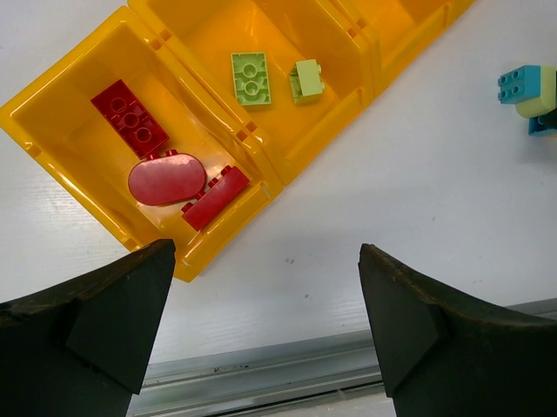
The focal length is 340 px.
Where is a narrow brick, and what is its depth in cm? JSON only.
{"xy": [215, 198], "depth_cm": 29.2}
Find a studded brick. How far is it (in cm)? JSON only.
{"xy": [131, 117], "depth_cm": 29.0}
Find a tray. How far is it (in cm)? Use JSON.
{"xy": [210, 36], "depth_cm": 32.0}
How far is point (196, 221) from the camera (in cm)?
29.0
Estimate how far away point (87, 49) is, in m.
0.233
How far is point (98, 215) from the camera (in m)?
0.237
